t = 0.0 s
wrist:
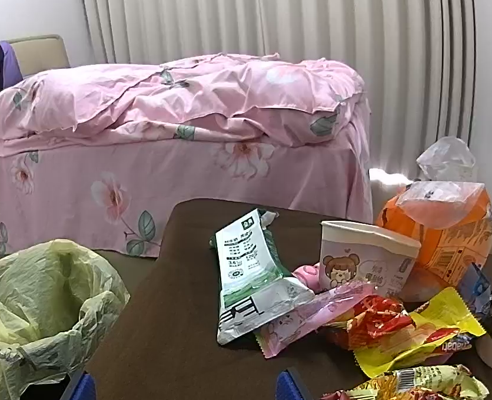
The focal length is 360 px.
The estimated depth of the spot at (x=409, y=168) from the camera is 226.0 centimeters.
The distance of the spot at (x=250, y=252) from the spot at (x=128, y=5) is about 273.9 centimeters.
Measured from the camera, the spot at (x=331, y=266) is 33.2 centimeters away.
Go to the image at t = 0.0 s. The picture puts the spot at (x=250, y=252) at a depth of 34.6 centimeters.
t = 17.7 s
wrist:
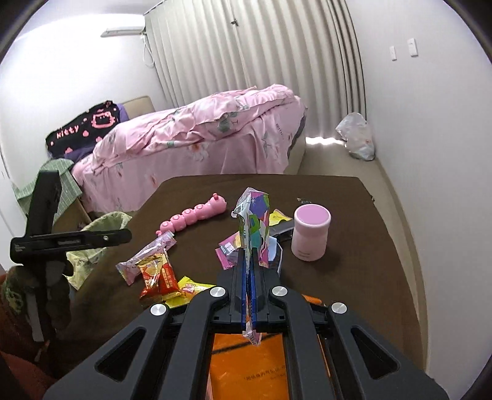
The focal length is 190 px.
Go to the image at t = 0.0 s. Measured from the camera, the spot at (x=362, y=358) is 27.1 centimeters away.
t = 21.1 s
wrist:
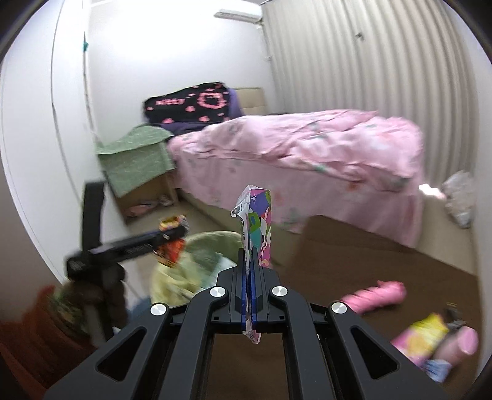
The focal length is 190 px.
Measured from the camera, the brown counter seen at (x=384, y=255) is 31.9 centimeters away.
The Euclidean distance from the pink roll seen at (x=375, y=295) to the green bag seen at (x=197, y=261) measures 41.8 centimeters.
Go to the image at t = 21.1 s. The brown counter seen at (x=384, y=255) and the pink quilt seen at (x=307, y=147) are 42.1 centimeters apart.
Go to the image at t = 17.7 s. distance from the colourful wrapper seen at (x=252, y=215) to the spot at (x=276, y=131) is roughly 67.8 centimeters
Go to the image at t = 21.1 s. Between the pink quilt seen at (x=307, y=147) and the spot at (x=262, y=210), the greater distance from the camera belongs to the pink quilt seen at (x=307, y=147).
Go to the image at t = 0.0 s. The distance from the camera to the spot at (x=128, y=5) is 242.6 centimeters.
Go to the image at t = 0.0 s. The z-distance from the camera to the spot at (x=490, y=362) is 27.6 centimeters.
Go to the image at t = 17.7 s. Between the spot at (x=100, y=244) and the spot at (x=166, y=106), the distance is 310.5 centimeters.
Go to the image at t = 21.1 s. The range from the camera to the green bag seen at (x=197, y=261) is 47.8 centimeters.
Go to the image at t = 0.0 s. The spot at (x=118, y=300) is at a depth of 36.8 centimeters.
